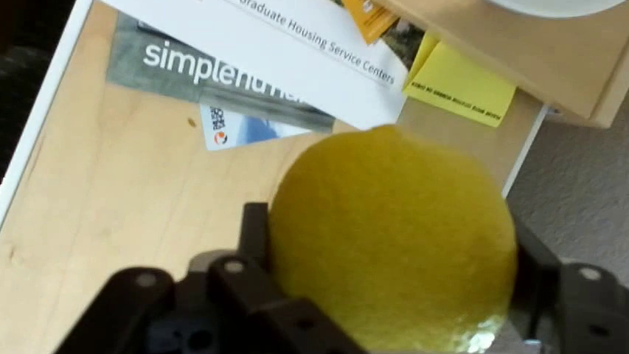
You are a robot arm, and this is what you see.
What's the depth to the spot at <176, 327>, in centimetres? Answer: Looks like 11.1 cm.
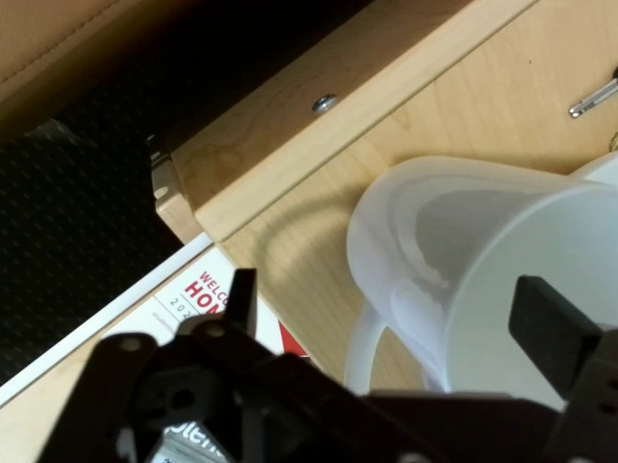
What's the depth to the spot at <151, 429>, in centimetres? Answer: Looks like 10.8 cm.
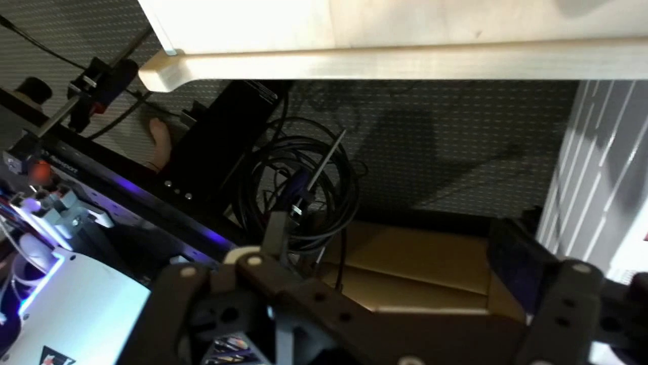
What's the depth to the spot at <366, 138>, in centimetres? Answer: Looks like 124.2 cm.
